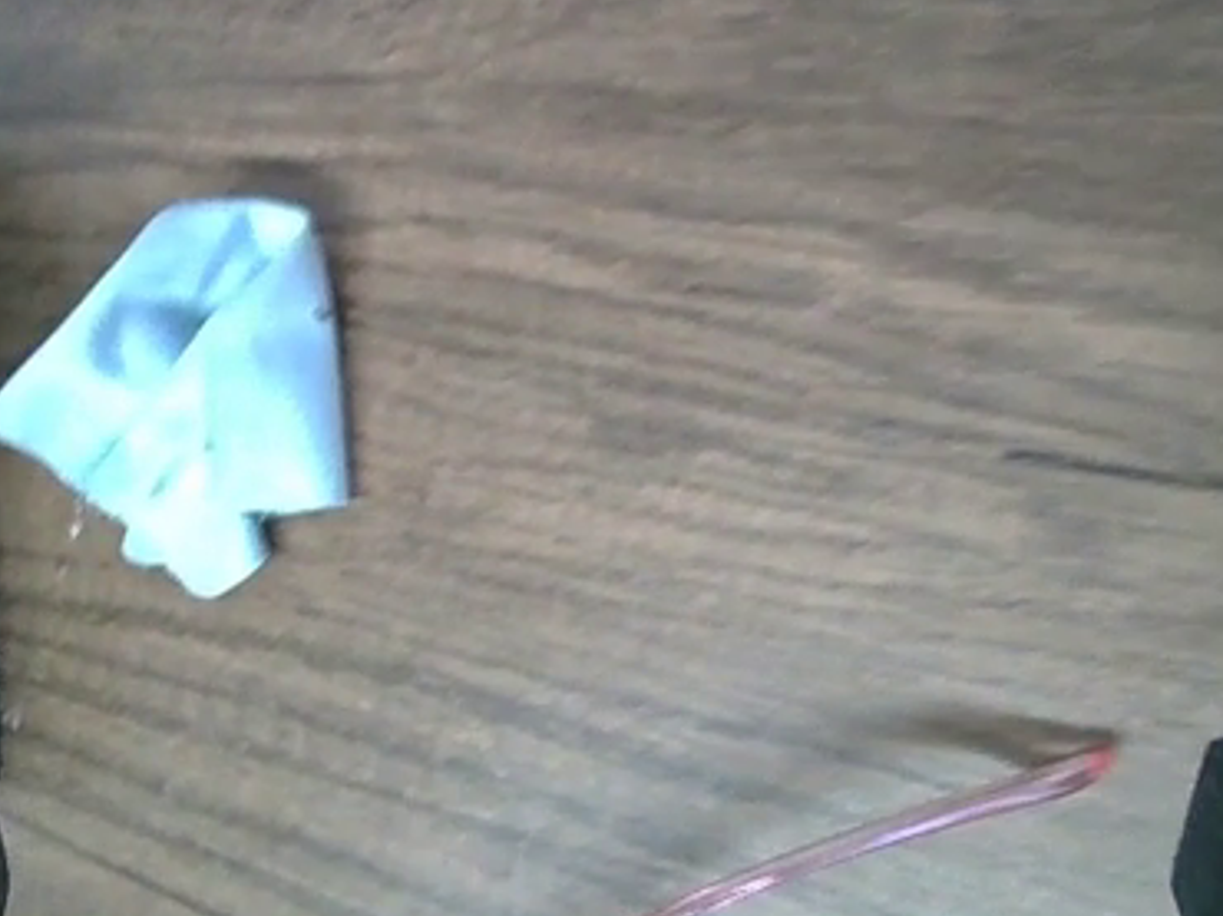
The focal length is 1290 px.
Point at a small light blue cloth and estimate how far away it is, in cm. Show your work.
Position in the image: (183, 405)
Edge pixels: (99, 279), (344, 500)
Size in the image = √((344 − 99)² + (500 − 279)²) = 330 px
Physical size ≈ 6.4 cm
Distance = focal length × physical size / size in the image = 1290 × 6.4 / 330 = 25.0 cm
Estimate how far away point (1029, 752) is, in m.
0.196
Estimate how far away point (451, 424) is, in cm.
24.8
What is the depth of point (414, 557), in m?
0.249
